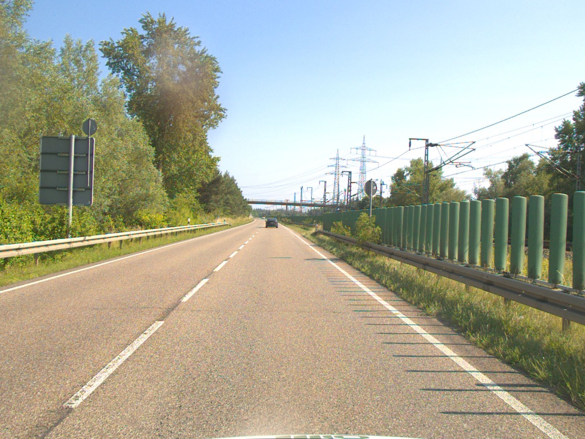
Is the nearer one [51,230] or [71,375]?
[71,375]

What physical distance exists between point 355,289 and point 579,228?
19.7ft

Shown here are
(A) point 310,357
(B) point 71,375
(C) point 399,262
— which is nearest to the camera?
(B) point 71,375

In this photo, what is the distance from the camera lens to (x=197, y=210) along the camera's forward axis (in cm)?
6658

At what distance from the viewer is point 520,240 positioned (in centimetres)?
951

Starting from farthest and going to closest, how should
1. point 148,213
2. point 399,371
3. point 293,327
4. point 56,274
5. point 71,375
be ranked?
point 148,213, point 56,274, point 293,327, point 399,371, point 71,375

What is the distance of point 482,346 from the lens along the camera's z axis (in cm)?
733

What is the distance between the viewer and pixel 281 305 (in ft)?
34.5

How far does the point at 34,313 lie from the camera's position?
9269 millimetres

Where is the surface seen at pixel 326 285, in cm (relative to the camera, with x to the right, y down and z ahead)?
(78, 146, 1369)

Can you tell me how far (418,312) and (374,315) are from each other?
2.94 ft

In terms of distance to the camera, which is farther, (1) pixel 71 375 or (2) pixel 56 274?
(2) pixel 56 274

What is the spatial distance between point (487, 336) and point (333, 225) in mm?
30666

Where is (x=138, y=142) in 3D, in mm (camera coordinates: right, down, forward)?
(-12751, -6092, 48673)

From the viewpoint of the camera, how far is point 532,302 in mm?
8160

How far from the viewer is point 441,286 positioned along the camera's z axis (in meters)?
12.2

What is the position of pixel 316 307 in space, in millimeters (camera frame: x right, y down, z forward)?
(420, 1467, 10305)

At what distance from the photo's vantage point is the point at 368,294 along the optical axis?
12.2m

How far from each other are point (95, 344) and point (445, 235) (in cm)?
875

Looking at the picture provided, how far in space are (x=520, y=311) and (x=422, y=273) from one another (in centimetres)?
590

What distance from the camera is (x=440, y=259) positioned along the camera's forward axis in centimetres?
1264

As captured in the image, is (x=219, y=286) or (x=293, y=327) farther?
(x=219, y=286)

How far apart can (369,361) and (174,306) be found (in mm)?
4647
